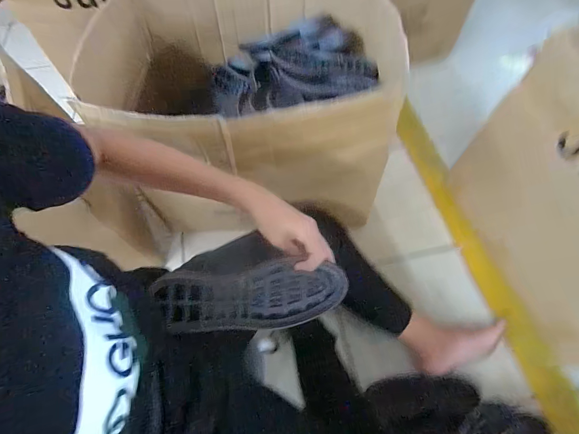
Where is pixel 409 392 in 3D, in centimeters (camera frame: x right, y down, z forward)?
(26.8, 39.1, 67.6)

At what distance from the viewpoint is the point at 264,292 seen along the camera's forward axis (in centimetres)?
40.8

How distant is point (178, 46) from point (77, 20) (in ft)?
1.279

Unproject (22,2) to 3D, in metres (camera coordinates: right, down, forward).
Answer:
(-0.791, -0.634, 0.896)

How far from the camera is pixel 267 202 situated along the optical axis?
0.417m

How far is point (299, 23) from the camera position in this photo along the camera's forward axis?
2.480 feet

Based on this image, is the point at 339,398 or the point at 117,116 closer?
the point at 117,116

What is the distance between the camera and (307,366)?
2.395ft

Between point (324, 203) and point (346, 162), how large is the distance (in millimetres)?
159

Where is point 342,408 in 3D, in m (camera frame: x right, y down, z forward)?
(0.113, 0.409, 0.645)

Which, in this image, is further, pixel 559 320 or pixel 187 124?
pixel 559 320

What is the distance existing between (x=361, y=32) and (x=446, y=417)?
865mm

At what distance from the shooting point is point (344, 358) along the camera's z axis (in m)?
0.731

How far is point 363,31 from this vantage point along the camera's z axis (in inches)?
28.40

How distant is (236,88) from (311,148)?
42.8 cm

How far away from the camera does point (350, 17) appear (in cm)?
73.0

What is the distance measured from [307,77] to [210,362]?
0.657 m

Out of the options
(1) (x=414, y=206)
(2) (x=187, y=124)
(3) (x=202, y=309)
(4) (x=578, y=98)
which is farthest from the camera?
(1) (x=414, y=206)

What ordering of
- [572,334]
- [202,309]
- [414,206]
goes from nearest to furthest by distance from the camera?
[202,309], [572,334], [414,206]

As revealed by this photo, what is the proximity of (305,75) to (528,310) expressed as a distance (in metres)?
0.763

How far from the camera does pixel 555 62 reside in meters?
0.571

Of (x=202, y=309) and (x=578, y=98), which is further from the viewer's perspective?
(x=578, y=98)

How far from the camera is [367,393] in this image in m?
0.668
